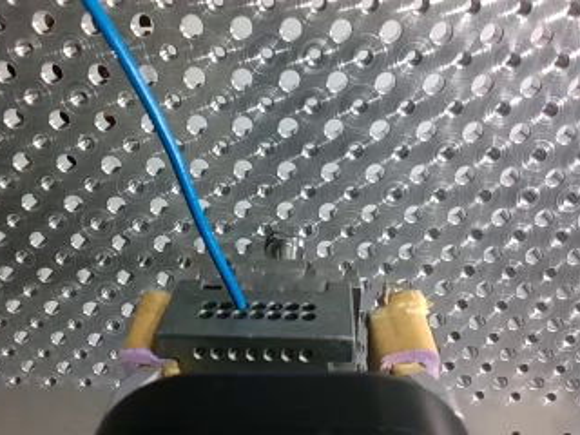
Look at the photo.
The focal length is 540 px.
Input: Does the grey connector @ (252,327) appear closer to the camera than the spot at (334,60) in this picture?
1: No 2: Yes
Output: 2
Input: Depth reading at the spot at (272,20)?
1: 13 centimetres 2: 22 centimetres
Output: 2
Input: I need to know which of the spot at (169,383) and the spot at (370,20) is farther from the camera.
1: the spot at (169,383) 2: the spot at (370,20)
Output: 2
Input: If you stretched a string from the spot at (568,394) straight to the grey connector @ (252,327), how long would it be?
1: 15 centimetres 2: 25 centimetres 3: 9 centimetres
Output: 2
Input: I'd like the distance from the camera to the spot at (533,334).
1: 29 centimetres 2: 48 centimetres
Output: 1
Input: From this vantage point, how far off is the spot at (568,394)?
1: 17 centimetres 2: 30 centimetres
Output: 2
